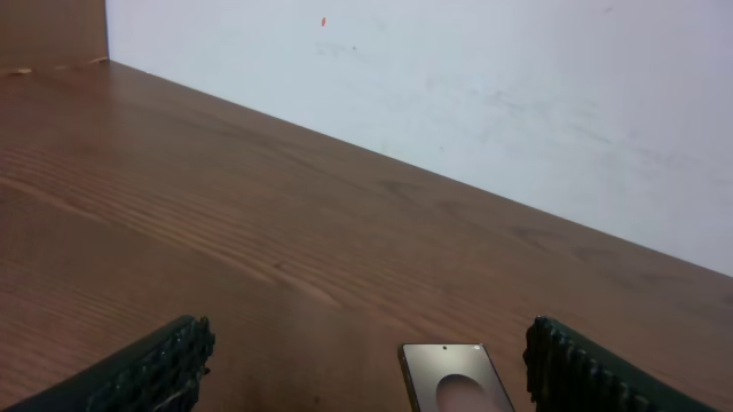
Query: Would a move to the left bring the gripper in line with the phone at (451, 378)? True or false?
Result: False.
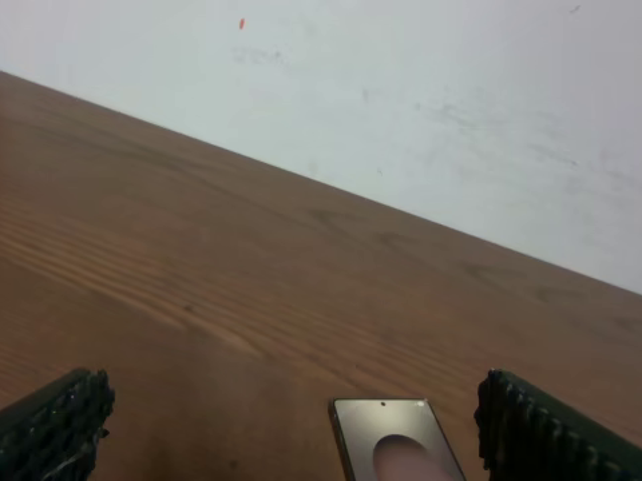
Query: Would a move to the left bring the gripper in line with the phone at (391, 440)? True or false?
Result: False.
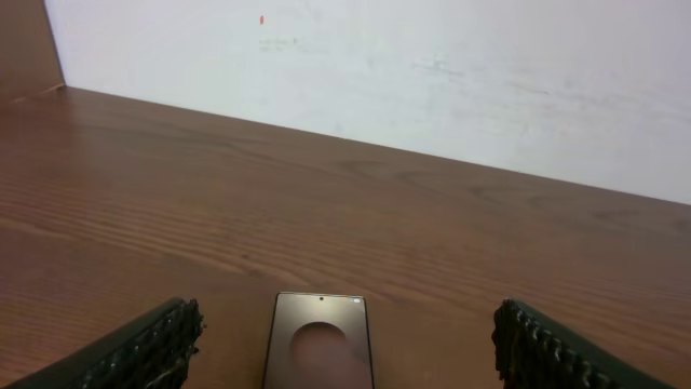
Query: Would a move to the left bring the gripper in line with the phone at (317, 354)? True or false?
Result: True.
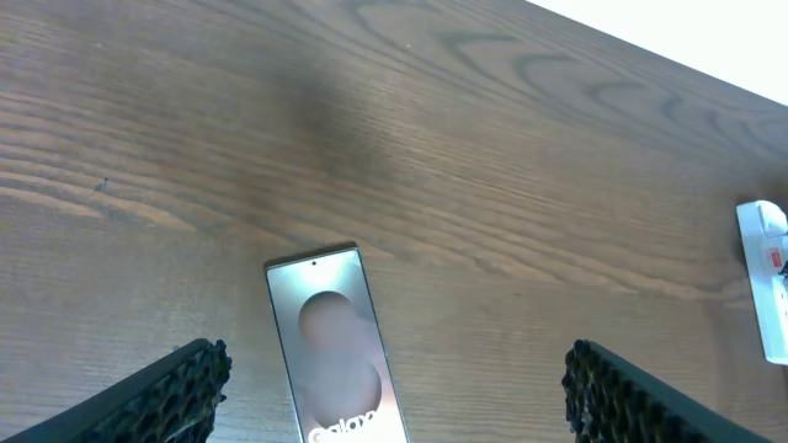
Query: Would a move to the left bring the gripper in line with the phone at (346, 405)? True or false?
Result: True.
